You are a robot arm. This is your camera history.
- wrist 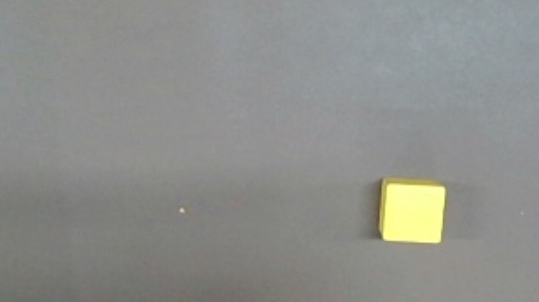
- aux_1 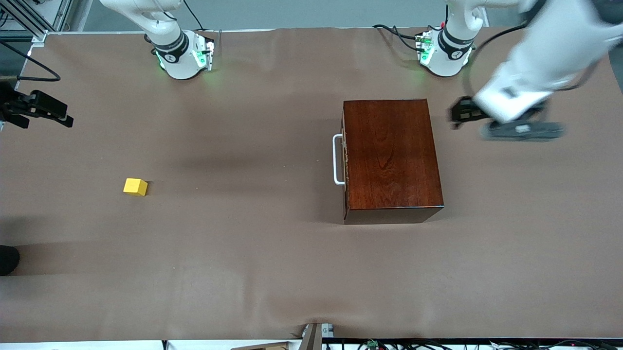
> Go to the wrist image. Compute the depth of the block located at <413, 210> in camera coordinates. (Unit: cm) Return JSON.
{"answer_cm": 57.4}
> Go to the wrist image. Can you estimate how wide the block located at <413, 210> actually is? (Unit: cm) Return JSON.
{"answer_cm": 5.7}
